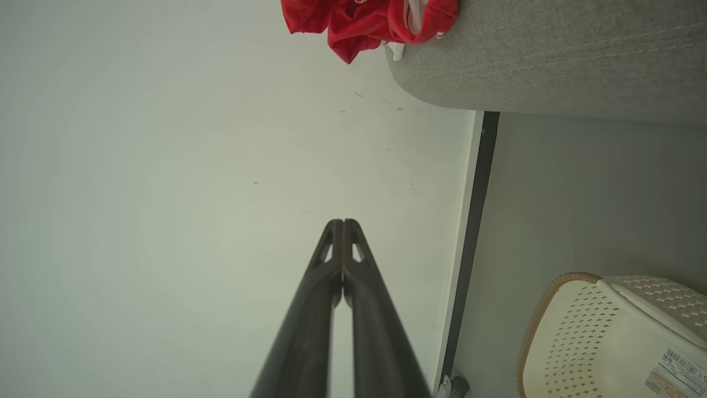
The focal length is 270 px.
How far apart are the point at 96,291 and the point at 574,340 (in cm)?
109.0

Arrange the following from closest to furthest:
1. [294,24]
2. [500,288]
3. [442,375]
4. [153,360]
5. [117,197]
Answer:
[294,24], [117,197], [500,288], [153,360], [442,375]

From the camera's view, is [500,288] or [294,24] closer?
[294,24]

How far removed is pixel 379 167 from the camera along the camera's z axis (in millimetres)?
650

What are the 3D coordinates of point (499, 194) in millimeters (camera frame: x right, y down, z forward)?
(366, -62, 671)

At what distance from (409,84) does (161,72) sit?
490 mm

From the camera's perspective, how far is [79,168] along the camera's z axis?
560 millimetres

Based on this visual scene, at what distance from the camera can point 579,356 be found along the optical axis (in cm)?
44.9

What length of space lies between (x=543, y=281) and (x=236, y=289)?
766 mm

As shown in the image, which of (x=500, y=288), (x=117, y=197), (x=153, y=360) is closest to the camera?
(x=117, y=197)

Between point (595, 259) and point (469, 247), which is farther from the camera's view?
point (469, 247)

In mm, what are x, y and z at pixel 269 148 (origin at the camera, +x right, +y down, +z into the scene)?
(-192, -158, 604)

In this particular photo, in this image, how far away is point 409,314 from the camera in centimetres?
86.4

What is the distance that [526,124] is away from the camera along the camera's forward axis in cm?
56.6

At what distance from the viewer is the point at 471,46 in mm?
214

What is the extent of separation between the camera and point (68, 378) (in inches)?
31.23

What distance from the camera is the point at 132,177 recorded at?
1.928ft

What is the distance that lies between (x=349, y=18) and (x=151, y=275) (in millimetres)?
772

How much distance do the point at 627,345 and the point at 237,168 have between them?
806 mm

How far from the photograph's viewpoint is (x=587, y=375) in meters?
0.452

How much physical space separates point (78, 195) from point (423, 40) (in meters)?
0.782

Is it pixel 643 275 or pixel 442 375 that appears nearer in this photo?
pixel 643 275

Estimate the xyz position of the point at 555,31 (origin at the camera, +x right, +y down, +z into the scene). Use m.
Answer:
(0.113, -0.105, 0.144)
